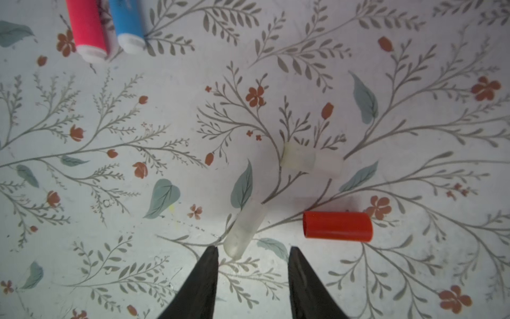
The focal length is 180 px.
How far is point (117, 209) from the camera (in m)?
0.135
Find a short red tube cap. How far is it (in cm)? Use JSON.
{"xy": [338, 226], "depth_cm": 10.7}
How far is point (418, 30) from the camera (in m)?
0.108
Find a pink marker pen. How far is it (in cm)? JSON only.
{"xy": [87, 27], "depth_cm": 11.4}
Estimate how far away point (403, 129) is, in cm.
11.2
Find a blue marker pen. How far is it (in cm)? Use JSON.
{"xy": [128, 24], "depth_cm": 11.1}
